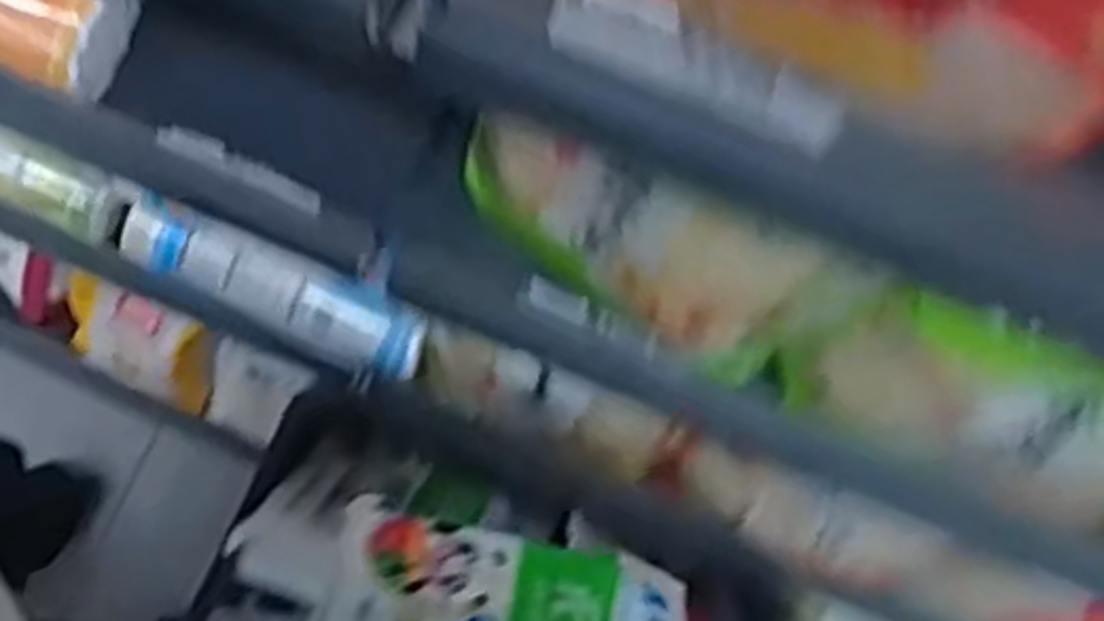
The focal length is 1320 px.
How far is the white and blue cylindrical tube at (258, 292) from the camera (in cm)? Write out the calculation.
Opposite edges: (126, 214), (421, 352)
Actual span ≈ 24.6 cm
Apparent span = √((421 − 126)² + (352 − 214)²) = 326 px
Depth = focal length × actual span ÷ apparent span = 1320 × 24.6 ÷ 326 = 99.6 cm
